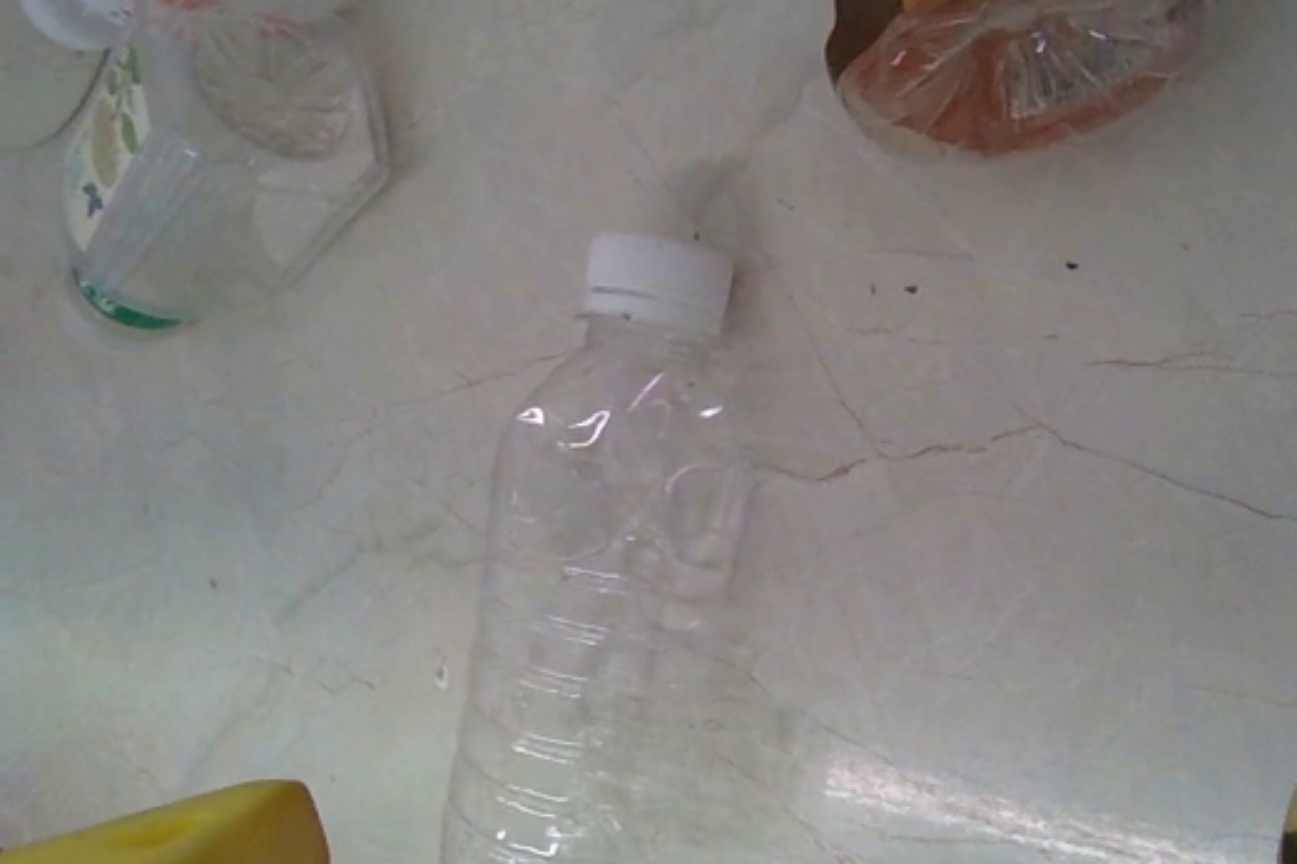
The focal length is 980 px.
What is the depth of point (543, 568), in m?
0.23
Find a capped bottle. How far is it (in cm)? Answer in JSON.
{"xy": [611, 633], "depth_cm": 25.3}
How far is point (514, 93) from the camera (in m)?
0.27
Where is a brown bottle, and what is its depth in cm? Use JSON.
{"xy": [1021, 36], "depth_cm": 14.4}
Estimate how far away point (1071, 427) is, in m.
0.19
